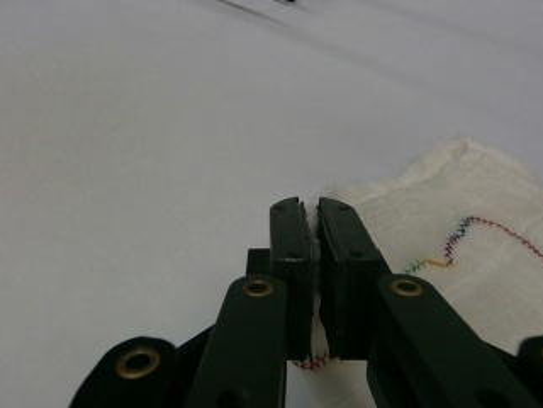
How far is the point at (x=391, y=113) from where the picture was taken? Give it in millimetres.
About 205 mm.
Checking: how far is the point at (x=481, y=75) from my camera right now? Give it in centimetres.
Estimated at 21.4 cm.
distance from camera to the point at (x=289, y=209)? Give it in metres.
Close to 0.100 m.
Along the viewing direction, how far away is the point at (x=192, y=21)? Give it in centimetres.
Approximately 26.9 cm.
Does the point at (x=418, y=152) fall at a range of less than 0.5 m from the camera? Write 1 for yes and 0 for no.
1
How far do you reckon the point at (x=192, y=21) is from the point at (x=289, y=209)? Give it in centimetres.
Close to 22.5 cm.
